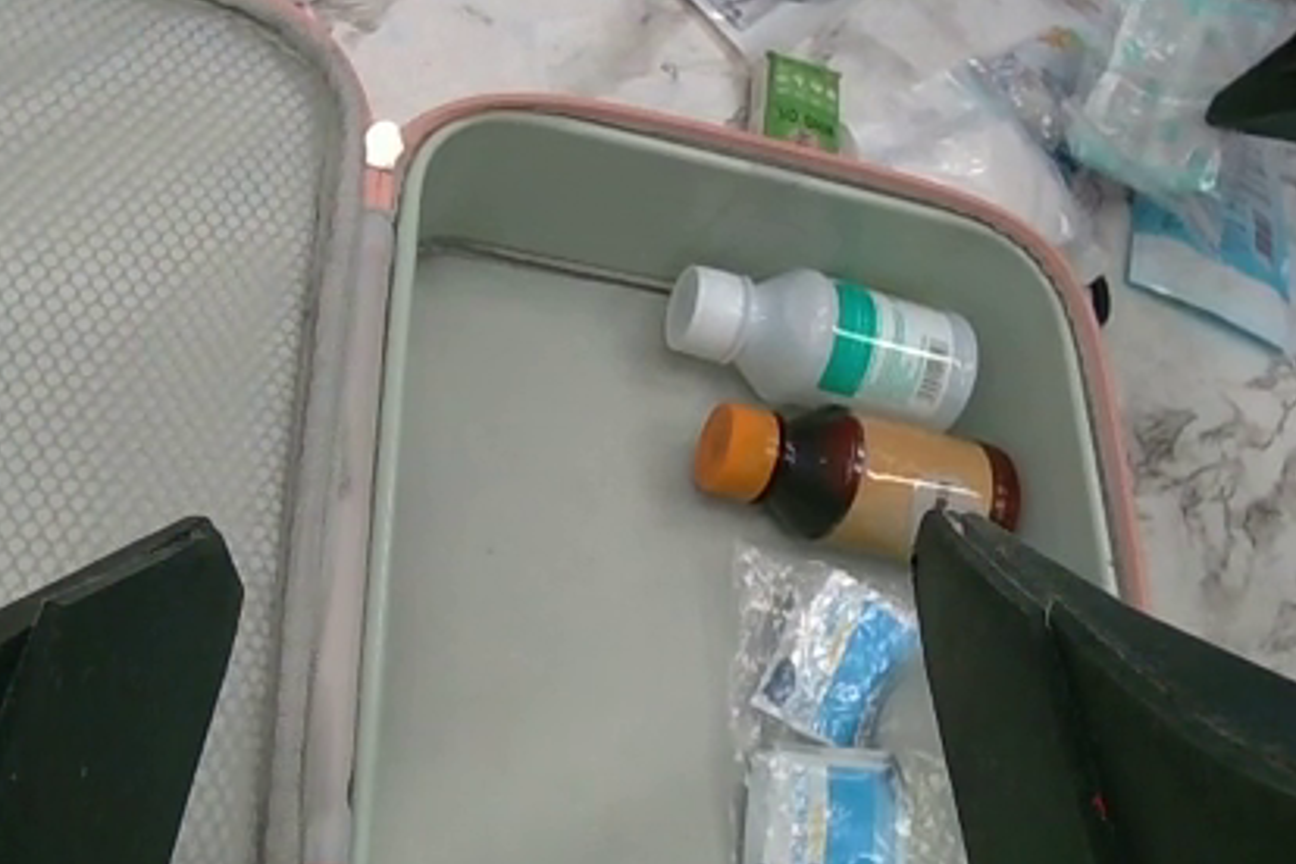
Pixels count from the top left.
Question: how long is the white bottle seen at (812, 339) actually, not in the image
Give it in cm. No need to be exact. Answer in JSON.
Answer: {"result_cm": 10}

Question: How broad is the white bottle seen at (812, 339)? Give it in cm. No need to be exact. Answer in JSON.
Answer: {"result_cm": 4}

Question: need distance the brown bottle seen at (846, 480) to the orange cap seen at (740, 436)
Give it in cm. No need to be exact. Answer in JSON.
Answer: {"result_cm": 4}

